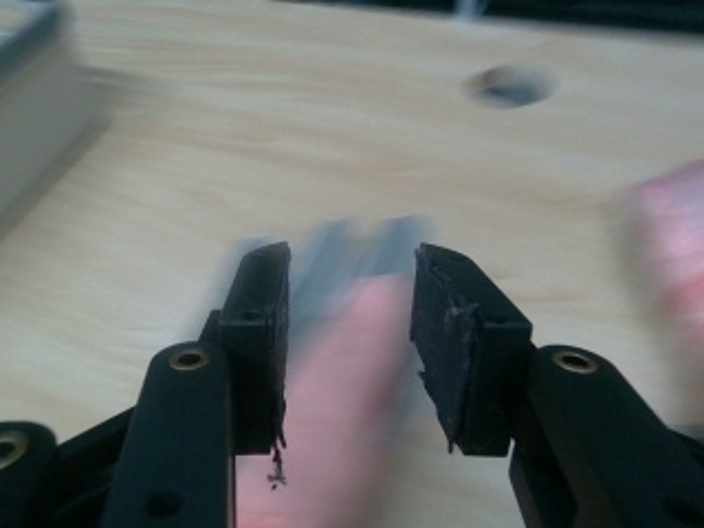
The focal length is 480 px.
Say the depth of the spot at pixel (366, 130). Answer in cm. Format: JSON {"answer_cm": 32.6}
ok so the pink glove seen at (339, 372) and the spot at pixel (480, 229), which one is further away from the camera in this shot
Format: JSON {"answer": "spot at pixel (480, 229)"}
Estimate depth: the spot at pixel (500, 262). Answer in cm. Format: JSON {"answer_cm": 25.7}
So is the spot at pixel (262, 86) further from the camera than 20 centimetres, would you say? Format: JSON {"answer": true}
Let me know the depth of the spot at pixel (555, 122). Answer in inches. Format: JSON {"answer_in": 12.8}
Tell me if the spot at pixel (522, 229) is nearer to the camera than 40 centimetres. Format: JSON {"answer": true}
